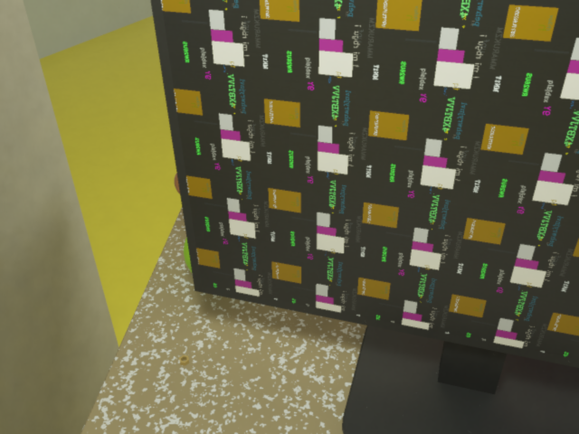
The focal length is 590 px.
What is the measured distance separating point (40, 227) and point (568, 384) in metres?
0.83

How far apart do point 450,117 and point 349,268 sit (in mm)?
169

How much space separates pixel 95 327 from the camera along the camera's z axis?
1.25 metres

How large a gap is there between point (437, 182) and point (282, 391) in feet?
0.91

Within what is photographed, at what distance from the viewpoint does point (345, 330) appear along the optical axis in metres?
0.67

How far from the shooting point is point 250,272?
56.6 centimetres

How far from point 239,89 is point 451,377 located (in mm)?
349

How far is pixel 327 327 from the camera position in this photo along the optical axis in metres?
0.67

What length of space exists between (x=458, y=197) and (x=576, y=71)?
122mm

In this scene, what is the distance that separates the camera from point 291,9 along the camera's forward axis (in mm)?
407

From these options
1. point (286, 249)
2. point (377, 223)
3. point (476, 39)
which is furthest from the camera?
point (286, 249)

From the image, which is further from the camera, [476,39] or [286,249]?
[286,249]

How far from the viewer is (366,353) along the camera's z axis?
0.62 m

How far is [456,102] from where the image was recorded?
412 millimetres

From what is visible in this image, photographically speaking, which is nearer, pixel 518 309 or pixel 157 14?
pixel 157 14

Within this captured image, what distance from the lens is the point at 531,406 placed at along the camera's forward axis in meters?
0.57

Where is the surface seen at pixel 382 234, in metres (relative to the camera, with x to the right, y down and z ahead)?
(0.077, 0.015, 0.495)

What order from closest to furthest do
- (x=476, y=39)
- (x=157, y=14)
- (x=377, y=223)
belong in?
1. (x=476, y=39)
2. (x=157, y=14)
3. (x=377, y=223)

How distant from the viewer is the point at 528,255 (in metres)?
0.47

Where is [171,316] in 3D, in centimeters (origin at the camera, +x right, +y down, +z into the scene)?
(-13.7, 11.6, 68.7)

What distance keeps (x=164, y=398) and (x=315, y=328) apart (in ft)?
0.59

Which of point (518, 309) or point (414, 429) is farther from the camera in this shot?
point (414, 429)

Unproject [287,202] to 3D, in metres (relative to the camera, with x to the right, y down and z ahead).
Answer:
(-0.002, -0.013, 0.504)
